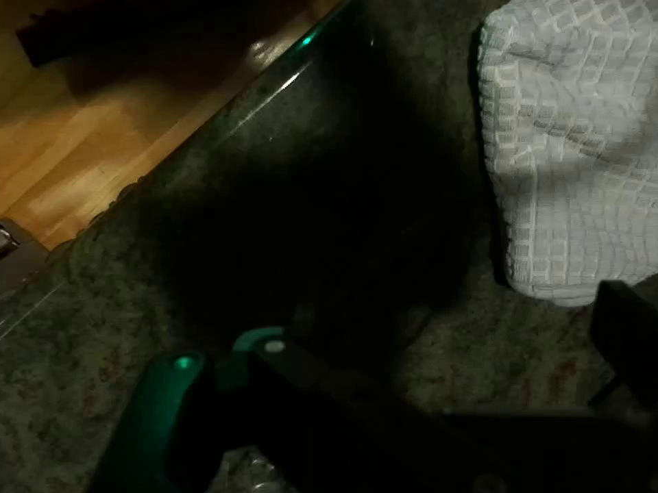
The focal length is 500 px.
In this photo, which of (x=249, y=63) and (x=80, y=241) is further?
(x=249, y=63)

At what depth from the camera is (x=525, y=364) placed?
47.3cm

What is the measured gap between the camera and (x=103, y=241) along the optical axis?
38.6 cm

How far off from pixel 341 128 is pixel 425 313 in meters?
0.178

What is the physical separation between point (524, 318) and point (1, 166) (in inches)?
49.67

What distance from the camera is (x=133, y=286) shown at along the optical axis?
0.397 meters

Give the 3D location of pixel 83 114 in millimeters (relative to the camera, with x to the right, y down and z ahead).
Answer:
(-579, -314, 1231)

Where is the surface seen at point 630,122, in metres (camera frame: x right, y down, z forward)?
(0.226, -0.093, 0.364)

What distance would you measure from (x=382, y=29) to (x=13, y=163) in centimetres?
118.3

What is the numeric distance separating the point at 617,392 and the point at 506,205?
0.259 meters

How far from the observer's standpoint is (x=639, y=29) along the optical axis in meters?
0.343

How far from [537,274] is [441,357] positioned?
123 millimetres

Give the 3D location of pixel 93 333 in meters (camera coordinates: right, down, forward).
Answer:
(-0.182, 0.068, 0.403)

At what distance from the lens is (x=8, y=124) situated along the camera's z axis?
3.996 ft

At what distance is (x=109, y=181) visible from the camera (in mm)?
1288

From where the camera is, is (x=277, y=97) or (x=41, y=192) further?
(x=41, y=192)

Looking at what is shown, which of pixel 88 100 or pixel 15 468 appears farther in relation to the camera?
pixel 88 100

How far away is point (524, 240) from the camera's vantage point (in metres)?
0.381

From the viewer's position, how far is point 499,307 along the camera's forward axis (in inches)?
17.71

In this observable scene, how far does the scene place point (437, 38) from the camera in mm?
367

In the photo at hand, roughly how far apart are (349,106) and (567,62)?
0.159 m
